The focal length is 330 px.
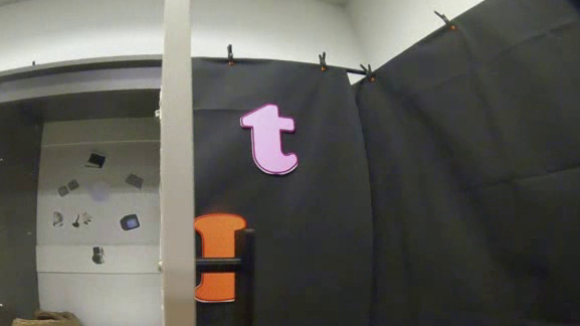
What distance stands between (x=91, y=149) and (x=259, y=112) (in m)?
0.513

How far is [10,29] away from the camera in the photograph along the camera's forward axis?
116.2 centimetres

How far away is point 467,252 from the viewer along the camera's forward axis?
2.492 ft

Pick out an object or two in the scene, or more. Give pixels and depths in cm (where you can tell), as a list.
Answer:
- grey shoe cabinet [6,200]: 44.5 cm
- black handle [227,263]

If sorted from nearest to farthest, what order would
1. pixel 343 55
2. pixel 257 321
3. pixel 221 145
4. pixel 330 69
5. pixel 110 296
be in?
1. pixel 110 296
2. pixel 257 321
3. pixel 221 145
4. pixel 330 69
5. pixel 343 55

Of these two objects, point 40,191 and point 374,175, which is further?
point 374,175

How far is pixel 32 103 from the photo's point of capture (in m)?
0.464

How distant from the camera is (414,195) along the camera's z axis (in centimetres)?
94.7

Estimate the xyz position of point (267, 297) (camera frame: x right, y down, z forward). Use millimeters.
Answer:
(-47, 411, 822)

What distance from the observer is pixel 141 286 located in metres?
0.611

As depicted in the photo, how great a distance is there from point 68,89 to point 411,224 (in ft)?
3.052

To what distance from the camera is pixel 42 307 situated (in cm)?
51.0

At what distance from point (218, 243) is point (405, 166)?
622 mm

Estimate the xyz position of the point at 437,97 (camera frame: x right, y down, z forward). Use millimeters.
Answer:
(459, -252, 915)

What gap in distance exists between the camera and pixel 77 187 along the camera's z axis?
2.077 feet

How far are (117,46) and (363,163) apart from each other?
119.0cm

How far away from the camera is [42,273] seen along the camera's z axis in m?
0.538

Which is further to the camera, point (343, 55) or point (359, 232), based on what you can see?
point (343, 55)
